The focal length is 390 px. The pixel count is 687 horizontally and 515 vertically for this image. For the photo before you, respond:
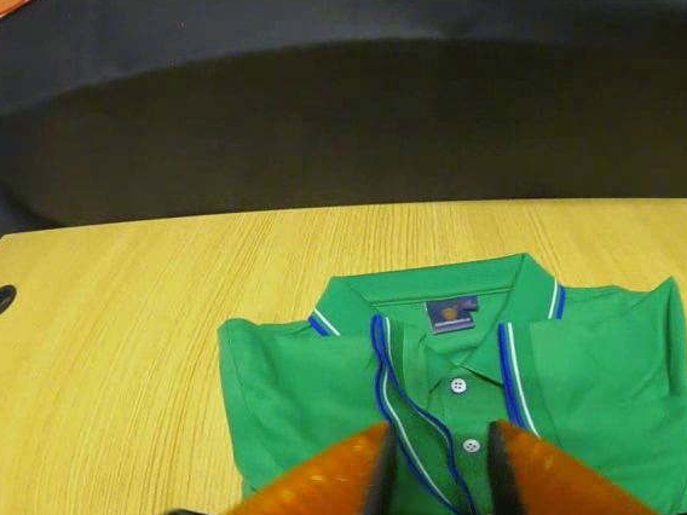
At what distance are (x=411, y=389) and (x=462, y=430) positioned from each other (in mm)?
37

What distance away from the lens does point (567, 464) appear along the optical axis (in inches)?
3.34

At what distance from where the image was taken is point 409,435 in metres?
0.167

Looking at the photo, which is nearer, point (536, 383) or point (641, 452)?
point (641, 452)

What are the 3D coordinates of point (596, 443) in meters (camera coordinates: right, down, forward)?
(0.115, 0.103, 0.135)

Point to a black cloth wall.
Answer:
(438, 105)

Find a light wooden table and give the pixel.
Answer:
(123,335)

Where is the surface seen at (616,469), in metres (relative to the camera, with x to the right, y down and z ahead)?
(0.119, 0.115, 0.120)

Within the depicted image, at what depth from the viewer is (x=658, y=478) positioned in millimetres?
107

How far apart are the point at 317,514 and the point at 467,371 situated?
5.50 inches

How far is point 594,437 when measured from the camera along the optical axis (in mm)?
138

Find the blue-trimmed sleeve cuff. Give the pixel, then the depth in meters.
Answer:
[416, 420], 0.174 meters

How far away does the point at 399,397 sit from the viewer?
0.617 feet

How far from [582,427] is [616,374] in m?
0.045

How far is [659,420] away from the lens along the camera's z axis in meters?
0.133

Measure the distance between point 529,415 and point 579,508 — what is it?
0.108 m

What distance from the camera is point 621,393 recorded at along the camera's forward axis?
0.506ft

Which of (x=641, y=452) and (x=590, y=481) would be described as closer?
(x=590, y=481)

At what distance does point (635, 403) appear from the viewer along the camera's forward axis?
0.147 m

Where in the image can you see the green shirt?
[619, 395]

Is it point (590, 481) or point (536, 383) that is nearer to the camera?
point (590, 481)
